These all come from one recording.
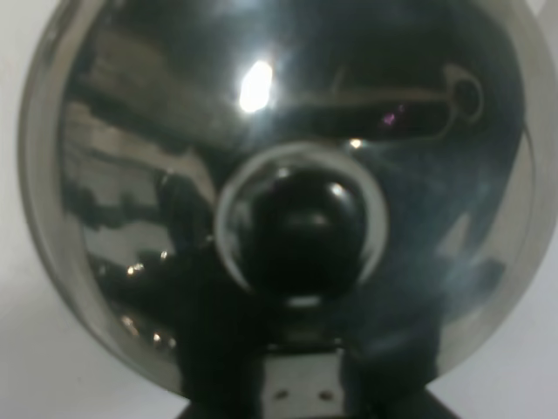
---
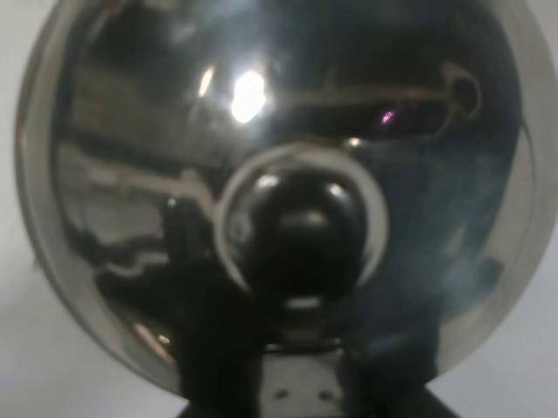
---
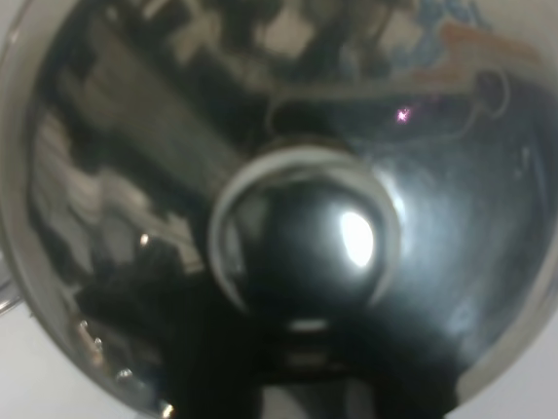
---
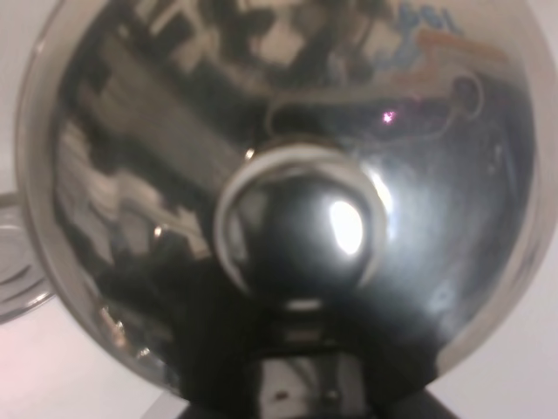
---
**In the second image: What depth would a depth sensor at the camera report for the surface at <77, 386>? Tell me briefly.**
0.261 m or so.

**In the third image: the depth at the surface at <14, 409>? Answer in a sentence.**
The depth is 0.399 m.

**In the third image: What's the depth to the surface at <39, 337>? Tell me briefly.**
Depth: 0.345 m.

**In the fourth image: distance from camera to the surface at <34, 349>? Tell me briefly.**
0.341 m, roughly.

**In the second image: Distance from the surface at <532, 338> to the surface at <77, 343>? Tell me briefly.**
Around 0.261 m.

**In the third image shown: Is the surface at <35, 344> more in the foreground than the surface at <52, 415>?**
Yes

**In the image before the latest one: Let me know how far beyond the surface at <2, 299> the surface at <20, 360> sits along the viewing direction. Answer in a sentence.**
It's 0.059 m deeper.

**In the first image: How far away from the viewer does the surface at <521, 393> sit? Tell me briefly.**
Maybe 0.312 m.

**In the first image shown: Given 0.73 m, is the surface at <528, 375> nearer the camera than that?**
Yes

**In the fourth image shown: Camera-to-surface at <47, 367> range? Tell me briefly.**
0.371 m from the camera.

